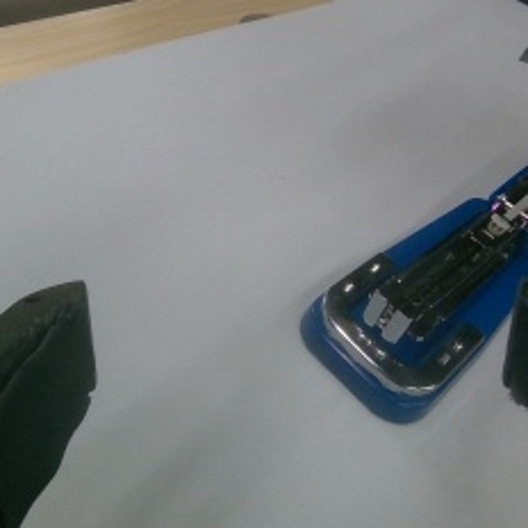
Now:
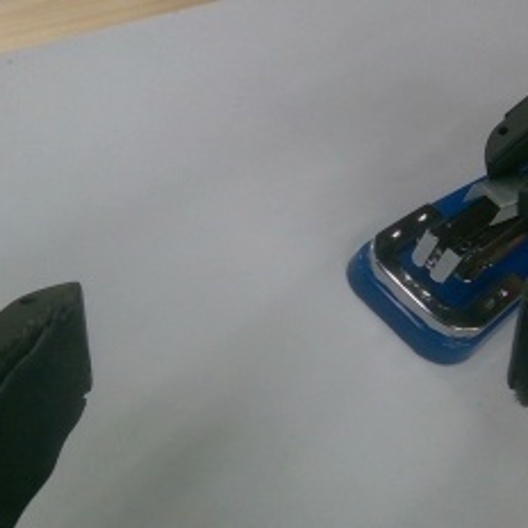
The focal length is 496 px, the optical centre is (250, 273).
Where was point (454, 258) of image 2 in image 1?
[405, 318]
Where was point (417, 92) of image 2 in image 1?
[372, 132]
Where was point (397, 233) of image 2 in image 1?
[349, 286]
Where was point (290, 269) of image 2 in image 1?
[242, 326]
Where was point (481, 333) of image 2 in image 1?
[436, 390]
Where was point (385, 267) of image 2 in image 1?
[337, 324]
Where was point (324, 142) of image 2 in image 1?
[278, 187]
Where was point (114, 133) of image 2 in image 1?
[61, 183]
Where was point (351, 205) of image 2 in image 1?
[305, 254]
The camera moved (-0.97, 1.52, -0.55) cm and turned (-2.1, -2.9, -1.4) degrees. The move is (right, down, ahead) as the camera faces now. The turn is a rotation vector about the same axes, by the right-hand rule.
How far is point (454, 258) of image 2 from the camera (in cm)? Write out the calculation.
In image 1: (405, 318)
Lens distortion: small
With the camera's turn undone = (405, 318) rotated by (2.1, 2.9, 1.4) degrees = (432, 304)
Shift in y = 304 - 258 = 46 px
Pixels from centre = 304 - 273 = 31 px
Depth = (focal length * move down - pixels from centre * move ahead) / shift = (496 * 1.52 - 31 * (-0.55)) / 46 = (753.92 - (-17.05)) / 46 = 770.97 / 46 = 16.8 cm
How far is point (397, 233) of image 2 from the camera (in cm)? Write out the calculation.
In image 1: (349, 286)
Lens distortion: small
With the camera's turn undone = (349, 286) rotated by (2.1, 2.9, 1.4) degrees = (375, 271)
Shift in y = 271 - 233 = 38 px
Pixels from centre = 271 - 273 = -2 px
Depth = (focal length * move down - pixels from centre * move ahead) / shift = (496 * 1.52 - (-2) * (-0.55)) / 38 = (753.92 - 1.1) / 38 = 752.82 / 38 = 19.8 cm
